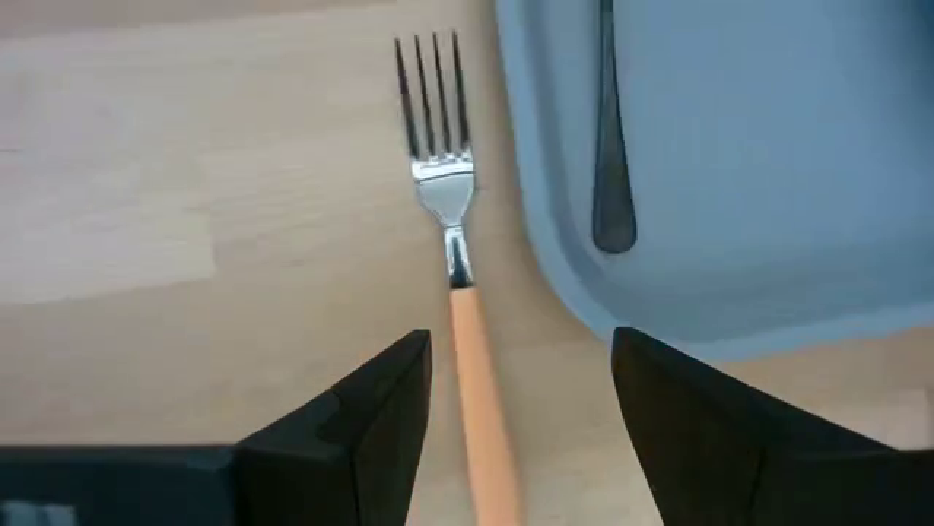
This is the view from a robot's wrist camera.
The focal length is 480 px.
Query: If a zoomed-in crop is centered on the orange-handled fork at <454, 219> and I want it on the dark spoon at <610, 132> instead, which way do I slide the crop, right or left?
Result: right
Query: If the image is read out row by row starting from the top, is the orange-handled fork at <454, 219> reached before the dark spoon at <610, 132>?
Result: no
Query: To widen the gap between the dark spoon at <610, 132> and the orange-handled fork at <454, 219> by moving only the orange-handled fork at <454, 219>, should it be shoved left or right in the image?
Result: left
Query: Scanning the photo from top to bottom, which of the dark spoon at <610, 132> or the orange-handled fork at <454, 219> would you reach last?
Result: the orange-handled fork
